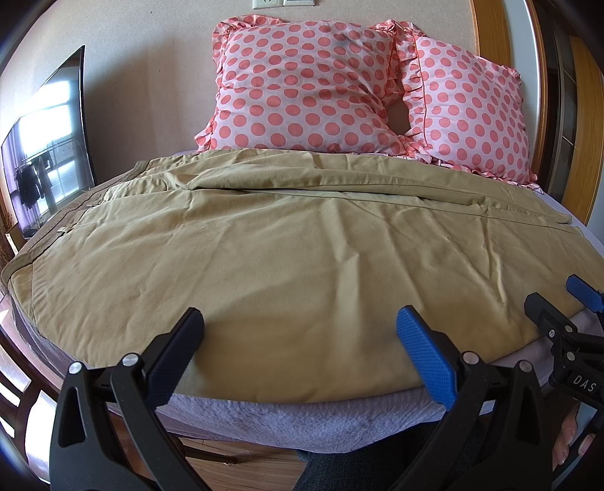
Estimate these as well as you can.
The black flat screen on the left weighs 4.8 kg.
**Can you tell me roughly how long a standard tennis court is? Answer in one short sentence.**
A standard tennis court is about 23.8 metres long.

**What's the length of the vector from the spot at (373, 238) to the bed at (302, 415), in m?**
0.139 m

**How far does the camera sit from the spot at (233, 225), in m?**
0.197 m

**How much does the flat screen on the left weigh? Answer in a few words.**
4.8 kg

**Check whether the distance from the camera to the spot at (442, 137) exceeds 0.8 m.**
No

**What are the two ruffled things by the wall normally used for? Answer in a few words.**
Resting your head on

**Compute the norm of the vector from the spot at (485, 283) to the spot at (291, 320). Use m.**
0.141 m

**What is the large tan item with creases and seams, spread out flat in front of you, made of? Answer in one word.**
Fabric

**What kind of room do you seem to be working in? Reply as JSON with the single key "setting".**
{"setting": "bedroom"}

